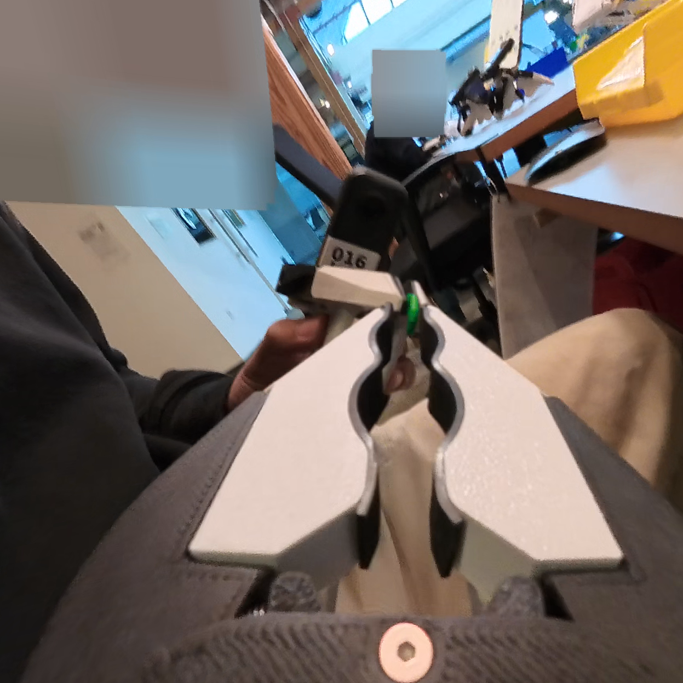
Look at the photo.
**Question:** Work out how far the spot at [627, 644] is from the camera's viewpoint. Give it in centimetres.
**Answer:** It's about 4.9 cm away.

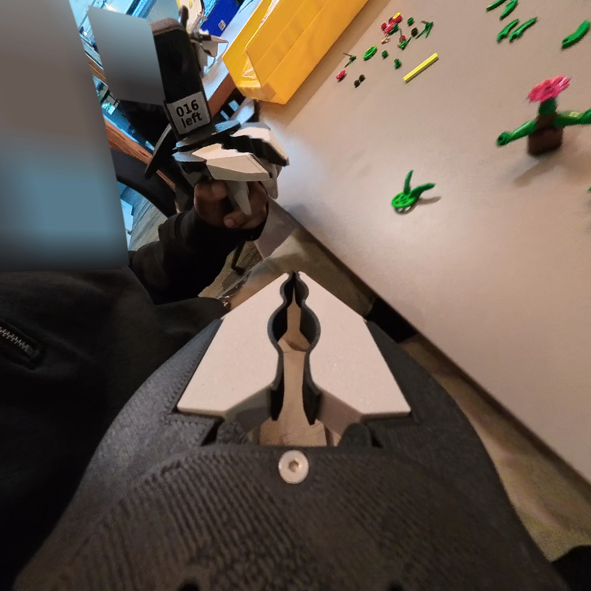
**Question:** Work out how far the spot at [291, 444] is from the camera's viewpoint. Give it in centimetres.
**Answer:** It's about 18.9 cm away.

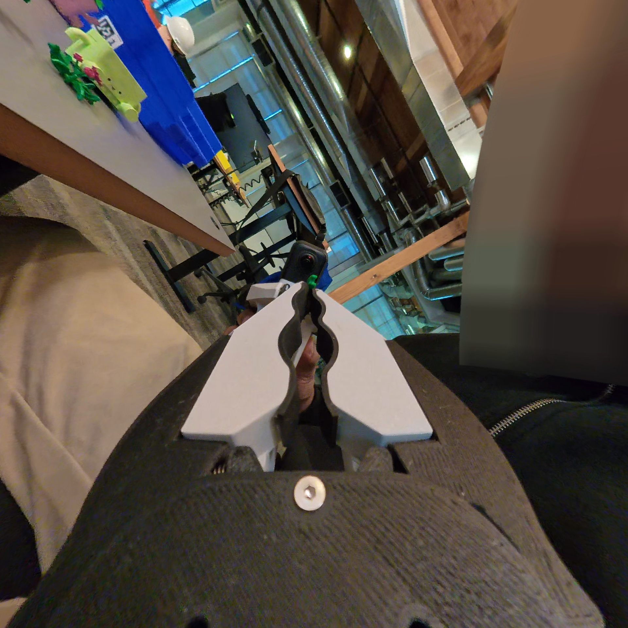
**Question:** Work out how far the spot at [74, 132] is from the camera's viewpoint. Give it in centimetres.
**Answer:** It's about 20.7 cm away.

